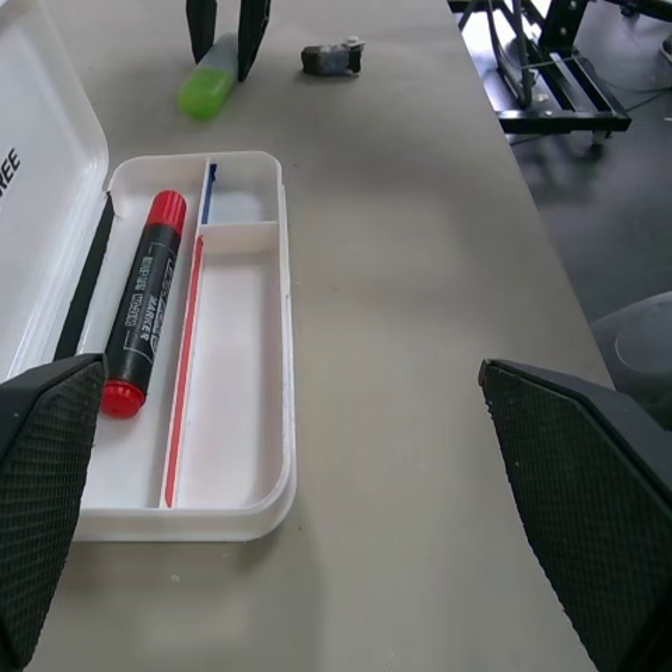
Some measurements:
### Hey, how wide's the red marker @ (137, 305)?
approximately 1.5 centimetres

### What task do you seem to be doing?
Packing or unpacking a pencil case

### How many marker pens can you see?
There is one marker pen.

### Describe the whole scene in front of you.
An open white plastic case with compartments sits on a pale tabletop, holding a black marker with red ends. My dark gripper jaws are on either side of the view, and beyond the case another pair of black fingers is by a green and whitish object, with a small dark object nearby. Past the table edge there is a dark floor with a black wheeled frame.

